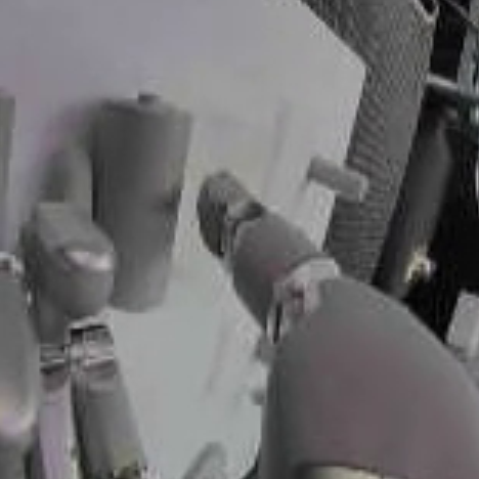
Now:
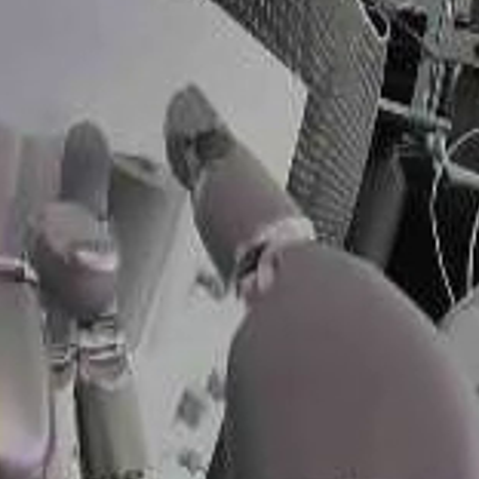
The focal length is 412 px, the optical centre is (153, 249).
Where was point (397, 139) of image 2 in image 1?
[443, 113]
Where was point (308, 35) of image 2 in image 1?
[361, 11]
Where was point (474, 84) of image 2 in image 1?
out of view
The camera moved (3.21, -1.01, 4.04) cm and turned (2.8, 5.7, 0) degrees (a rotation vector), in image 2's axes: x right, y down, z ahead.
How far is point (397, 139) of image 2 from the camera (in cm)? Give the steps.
In image 1: (443, 113)
Lens distortion: too large to triangulate
Depth by eye ≈ 124.6 cm
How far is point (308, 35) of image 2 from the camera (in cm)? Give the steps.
In image 1: (361, 11)
Lens distortion: too large to triangulate
Depth by eye ≈ 30.6 cm
